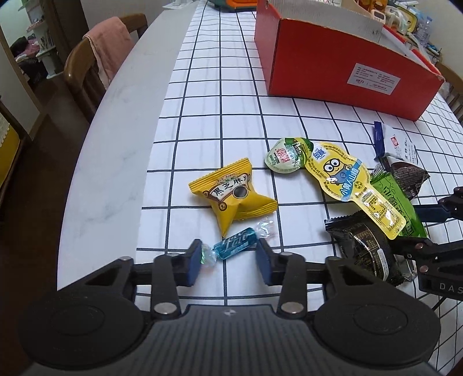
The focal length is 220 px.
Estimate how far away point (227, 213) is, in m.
0.161
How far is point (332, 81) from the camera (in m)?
0.228
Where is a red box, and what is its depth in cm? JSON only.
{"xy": [341, 69], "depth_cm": 20.8}
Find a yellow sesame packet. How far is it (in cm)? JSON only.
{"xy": [231, 197], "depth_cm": 16.3}
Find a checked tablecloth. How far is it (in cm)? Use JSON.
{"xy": [202, 116], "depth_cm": 24.2}
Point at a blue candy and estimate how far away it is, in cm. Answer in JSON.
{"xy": [235, 246], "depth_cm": 16.3}
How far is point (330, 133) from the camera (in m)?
0.232
